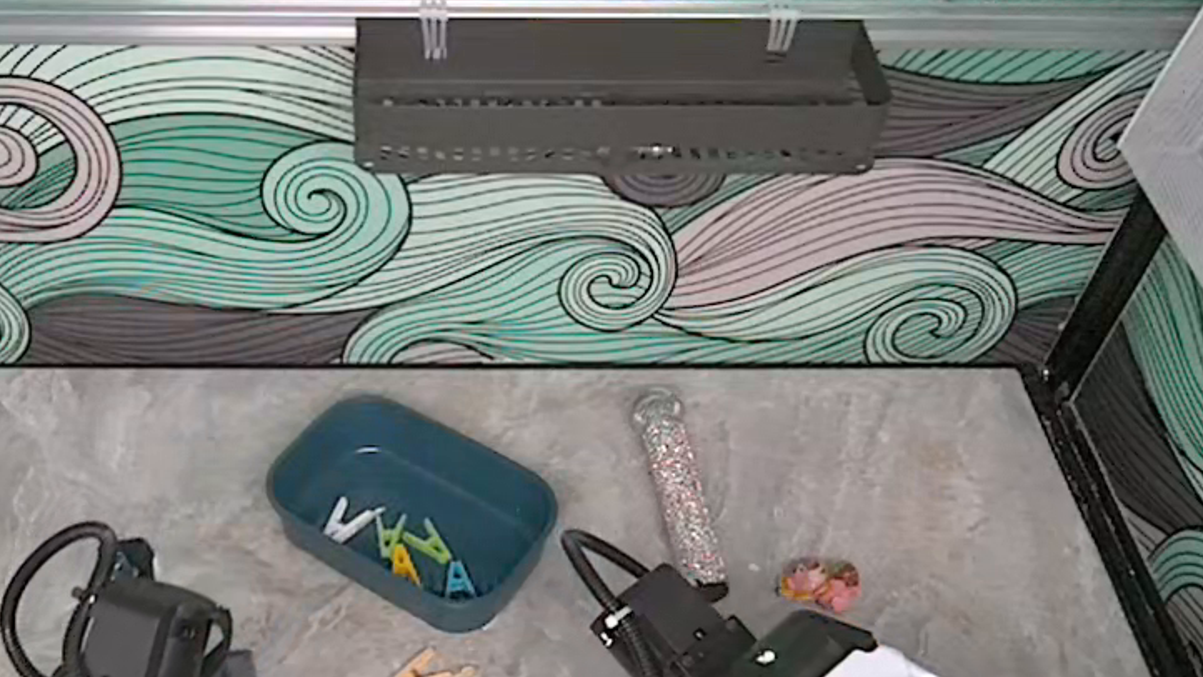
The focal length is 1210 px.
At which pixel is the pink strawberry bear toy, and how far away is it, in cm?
(835, 582), 102.5 cm
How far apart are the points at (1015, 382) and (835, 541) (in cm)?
30.3
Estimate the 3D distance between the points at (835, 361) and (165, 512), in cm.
69.8
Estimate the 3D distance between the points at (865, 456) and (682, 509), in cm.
22.4
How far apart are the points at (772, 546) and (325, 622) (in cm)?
40.8
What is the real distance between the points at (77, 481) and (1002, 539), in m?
0.858
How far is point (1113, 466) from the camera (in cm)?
120.0
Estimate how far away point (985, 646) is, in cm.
103.0
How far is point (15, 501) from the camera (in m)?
1.134
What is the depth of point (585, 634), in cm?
103.9
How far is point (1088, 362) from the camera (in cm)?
123.5
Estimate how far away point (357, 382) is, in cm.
123.3
